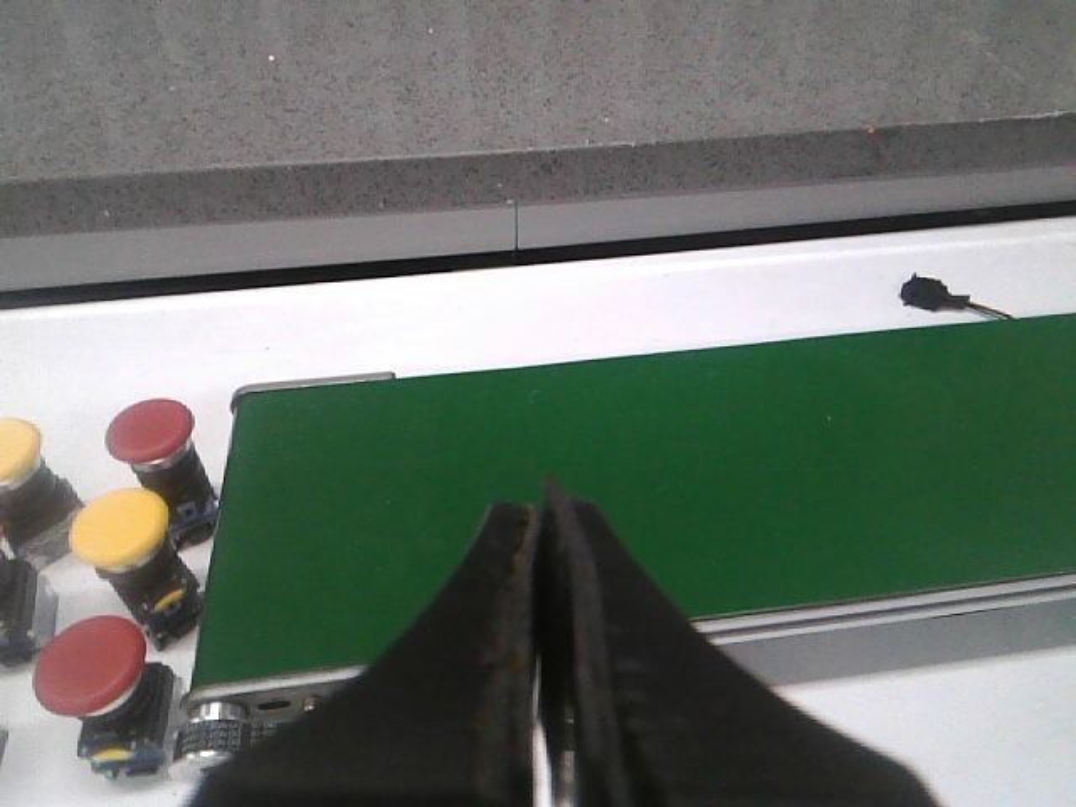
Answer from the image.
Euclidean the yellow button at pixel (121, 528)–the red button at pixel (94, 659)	5.8 cm
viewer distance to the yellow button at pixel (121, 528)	34.5 cm
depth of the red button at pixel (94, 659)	30.4 cm
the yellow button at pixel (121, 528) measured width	3.7 cm
